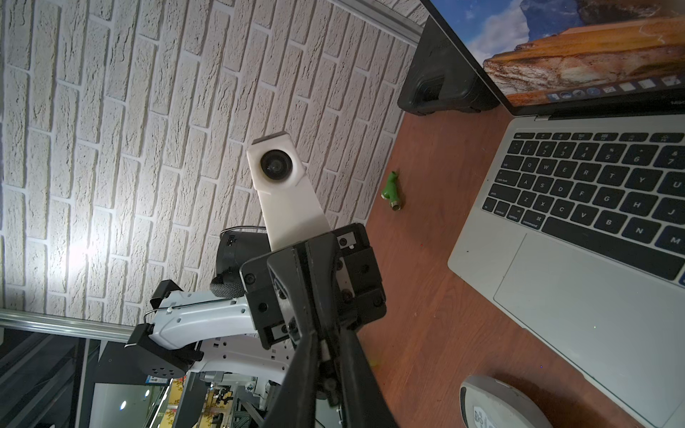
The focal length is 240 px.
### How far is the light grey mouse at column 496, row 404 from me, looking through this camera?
22.5 cm

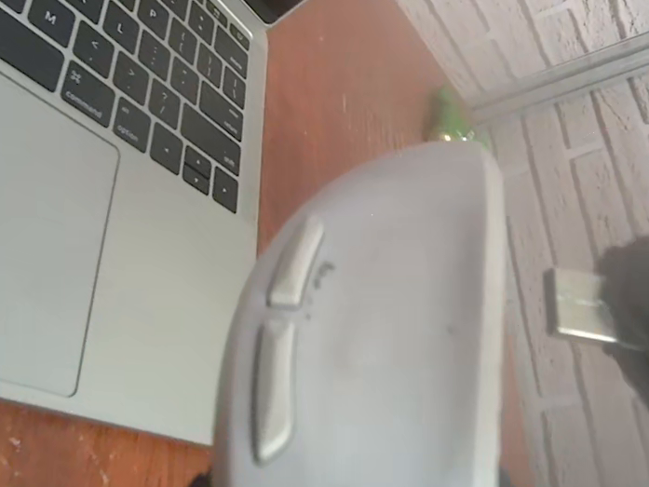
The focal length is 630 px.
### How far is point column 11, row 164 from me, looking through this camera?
20.2 cm

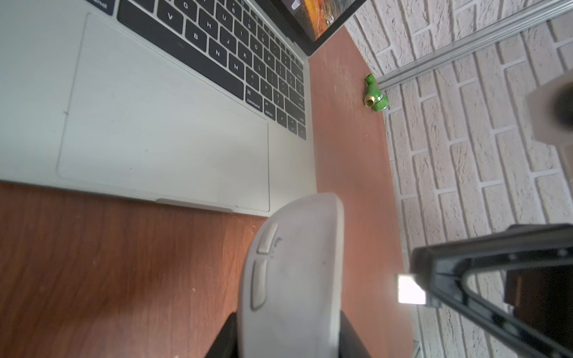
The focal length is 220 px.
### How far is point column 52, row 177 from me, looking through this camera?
10.0 cm

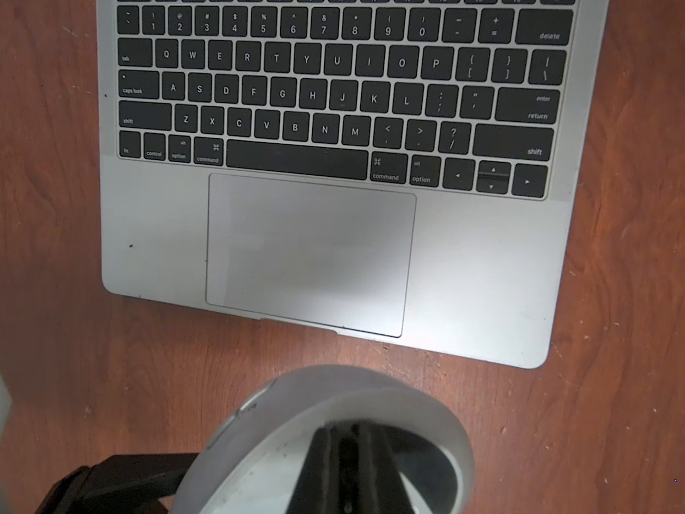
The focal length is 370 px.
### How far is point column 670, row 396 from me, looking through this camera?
22.0 cm

